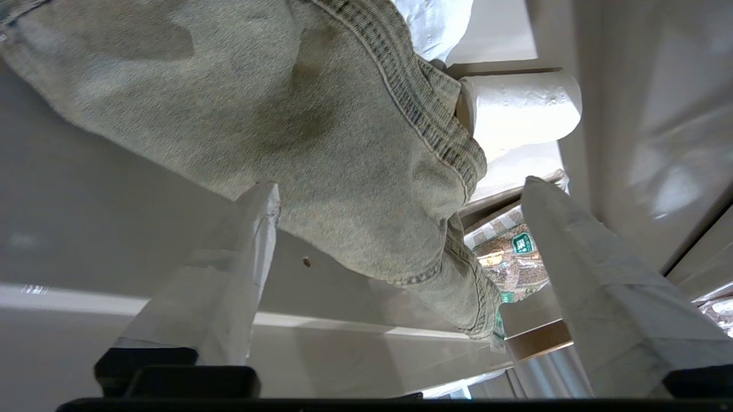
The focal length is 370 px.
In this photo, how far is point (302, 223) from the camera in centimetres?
19.0

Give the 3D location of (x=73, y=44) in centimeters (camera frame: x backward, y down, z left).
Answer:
(-14.0, -6.2, 11.0)

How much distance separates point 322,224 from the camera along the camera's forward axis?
0.193 m

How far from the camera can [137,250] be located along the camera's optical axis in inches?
6.91

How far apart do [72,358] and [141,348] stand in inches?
3.74

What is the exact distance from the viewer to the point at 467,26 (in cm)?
26.8

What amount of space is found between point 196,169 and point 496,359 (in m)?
0.657

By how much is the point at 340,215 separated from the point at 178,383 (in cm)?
12.9

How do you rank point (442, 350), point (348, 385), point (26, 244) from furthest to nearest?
1. point (442, 350)
2. point (348, 385)
3. point (26, 244)

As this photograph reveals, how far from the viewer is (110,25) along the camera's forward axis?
5.60 inches

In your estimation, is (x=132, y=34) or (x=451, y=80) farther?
(x=451, y=80)

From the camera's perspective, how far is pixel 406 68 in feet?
0.657

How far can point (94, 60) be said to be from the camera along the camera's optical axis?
143 mm

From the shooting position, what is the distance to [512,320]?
76.4 centimetres

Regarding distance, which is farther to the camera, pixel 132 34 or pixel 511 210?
pixel 511 210

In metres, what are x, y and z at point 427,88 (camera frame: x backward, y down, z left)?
(-0.218, -0.071, -0.035)

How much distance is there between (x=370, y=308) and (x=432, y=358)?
0.484ft

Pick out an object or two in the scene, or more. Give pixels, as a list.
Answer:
- jeans [286, 114]
